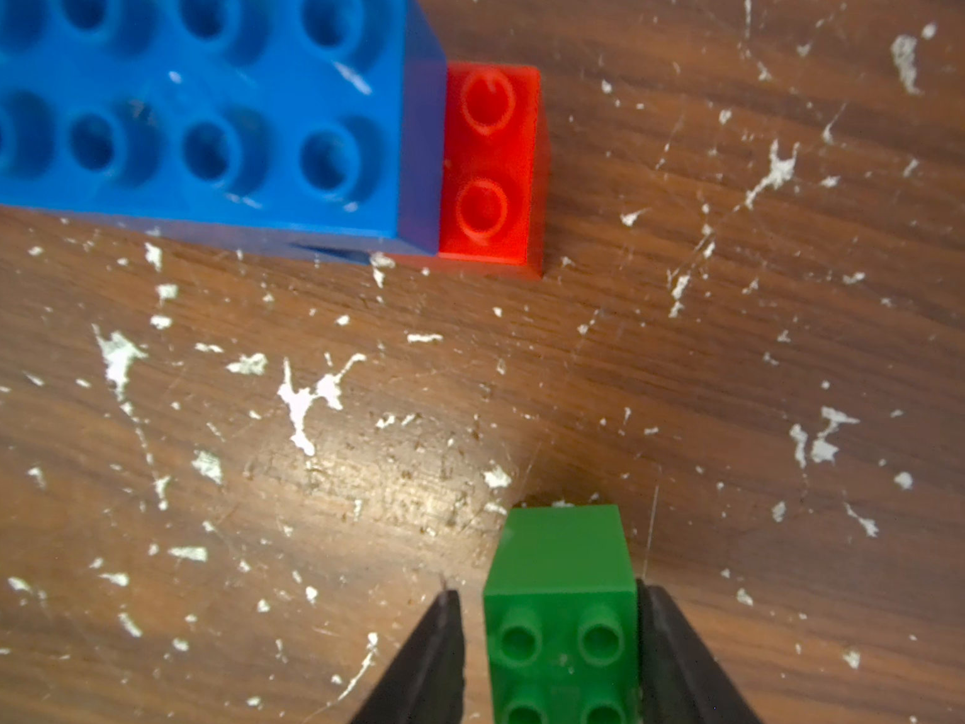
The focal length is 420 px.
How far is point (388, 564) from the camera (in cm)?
12.8
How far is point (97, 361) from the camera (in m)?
0.127
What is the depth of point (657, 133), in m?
0.108
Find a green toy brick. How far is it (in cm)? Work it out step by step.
Location: (561, 594)
Endpoints: (486, 627), (637, 623)
Size in the image = √((637 - 486)² + (627 - 623)²) = 151 px
Physical size ≈ 3.0 cm
Distance = focal length × physical size / size in the image = 420 × 3.0 / 151 = 8.3 cm
